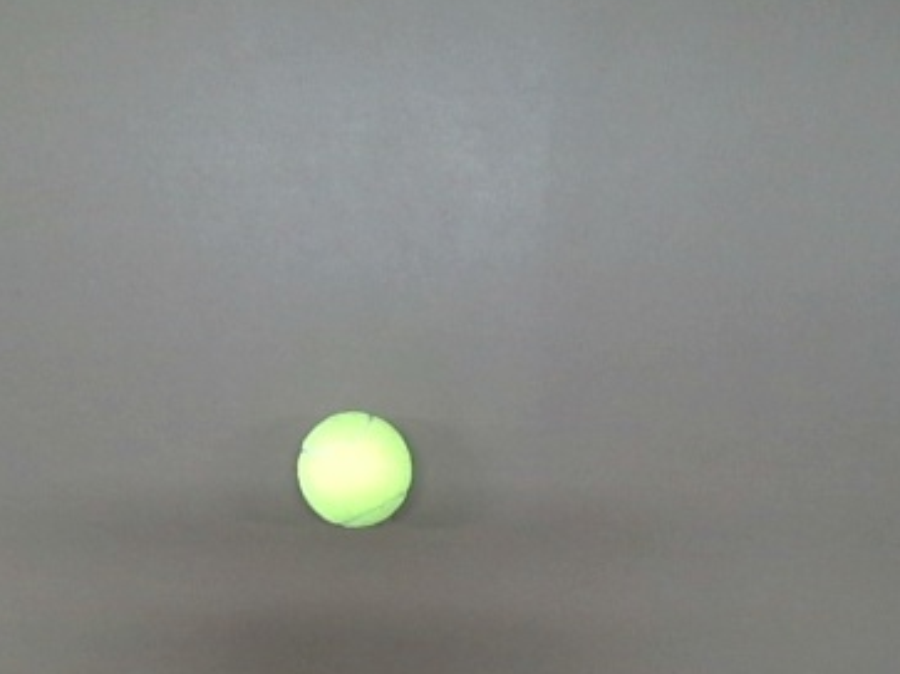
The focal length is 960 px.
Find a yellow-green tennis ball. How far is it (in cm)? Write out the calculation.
Pixel: (358, 469)
Opposite edges: (354, 412), (354, 526)
Size in the image = 526 - 412 = 114 px
Real size ≈ 6.4 cm
Distance = focal length · real size / size in the image = 960 · 6.4 / 114 = 53.9 cm
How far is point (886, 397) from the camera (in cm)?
55.9
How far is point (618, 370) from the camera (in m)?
0.563
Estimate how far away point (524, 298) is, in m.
0.558
